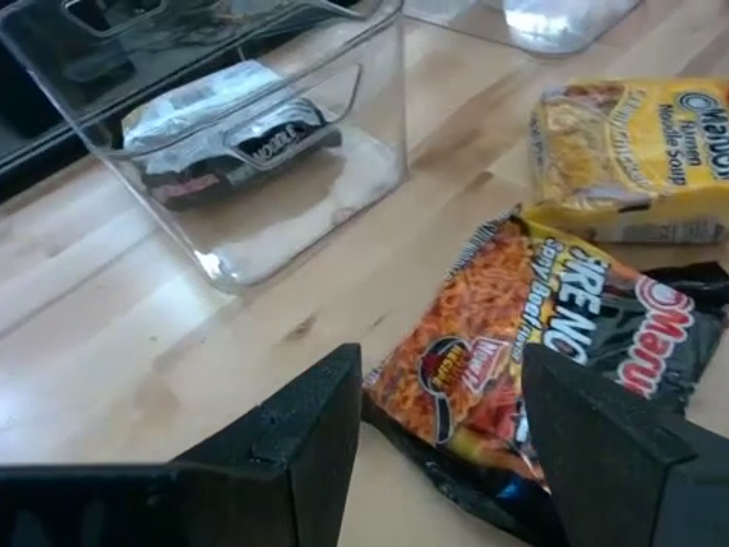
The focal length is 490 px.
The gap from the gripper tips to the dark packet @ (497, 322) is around 100 millimeters.
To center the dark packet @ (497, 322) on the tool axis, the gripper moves 31 millimeters to the right and 32 millimeters down.
